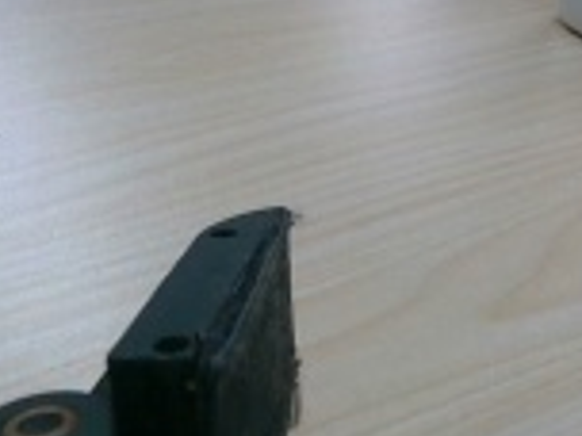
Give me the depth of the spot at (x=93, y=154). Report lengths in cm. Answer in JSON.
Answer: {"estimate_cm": 26.9}
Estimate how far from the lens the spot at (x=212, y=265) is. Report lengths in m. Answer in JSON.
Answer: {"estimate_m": 0.089}
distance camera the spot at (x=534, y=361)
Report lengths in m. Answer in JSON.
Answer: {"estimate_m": 0.181}
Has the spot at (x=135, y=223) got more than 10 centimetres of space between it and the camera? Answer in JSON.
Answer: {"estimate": true}
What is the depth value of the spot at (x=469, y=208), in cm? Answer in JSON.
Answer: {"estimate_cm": 23.5}
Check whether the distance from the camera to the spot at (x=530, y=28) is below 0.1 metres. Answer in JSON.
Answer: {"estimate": false}
